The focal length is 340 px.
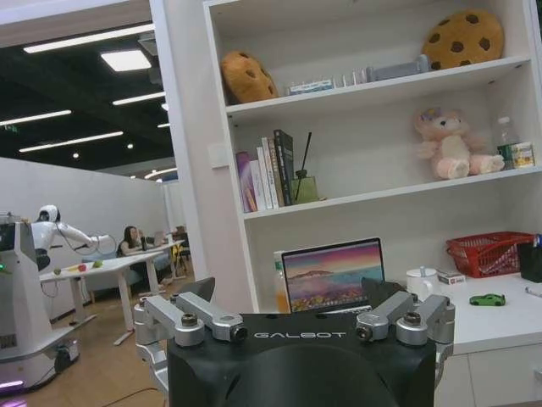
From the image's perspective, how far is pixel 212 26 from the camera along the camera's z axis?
106.5 cm

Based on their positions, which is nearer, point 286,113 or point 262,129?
point 286,113

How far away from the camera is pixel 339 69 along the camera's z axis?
1.275m

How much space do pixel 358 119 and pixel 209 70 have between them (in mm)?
613

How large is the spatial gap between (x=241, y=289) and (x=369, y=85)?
87.5 cm

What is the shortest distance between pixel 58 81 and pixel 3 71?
2.178ft

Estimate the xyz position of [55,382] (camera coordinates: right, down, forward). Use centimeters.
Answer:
(-169.3, 135.6, 256.2)

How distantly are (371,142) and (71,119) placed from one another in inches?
227.96

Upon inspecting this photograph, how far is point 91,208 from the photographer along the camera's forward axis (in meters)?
5.163

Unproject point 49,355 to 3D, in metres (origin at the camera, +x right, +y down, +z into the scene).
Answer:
(-1.804, 1.188, 2.657)

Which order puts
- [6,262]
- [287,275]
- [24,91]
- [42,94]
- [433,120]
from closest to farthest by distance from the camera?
[287,275] < [433,120] < [6,262] < [24,91] < [42,94]

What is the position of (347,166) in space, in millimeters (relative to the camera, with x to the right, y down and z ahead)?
(288, -161, 1289)

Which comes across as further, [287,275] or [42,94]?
[42,94]

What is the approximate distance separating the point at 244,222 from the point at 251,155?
1.096 ft

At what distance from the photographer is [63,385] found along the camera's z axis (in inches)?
98.74

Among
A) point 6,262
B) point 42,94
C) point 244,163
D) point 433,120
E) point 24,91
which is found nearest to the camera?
point 244,163

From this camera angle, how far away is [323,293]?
1.007m

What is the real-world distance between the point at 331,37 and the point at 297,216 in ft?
2.293

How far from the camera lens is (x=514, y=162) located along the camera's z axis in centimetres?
110.2

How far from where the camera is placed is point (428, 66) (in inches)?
42.11

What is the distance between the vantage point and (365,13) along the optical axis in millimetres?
1245

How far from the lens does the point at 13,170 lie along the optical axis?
13.035 feet

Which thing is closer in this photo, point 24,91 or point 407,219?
point 407,219
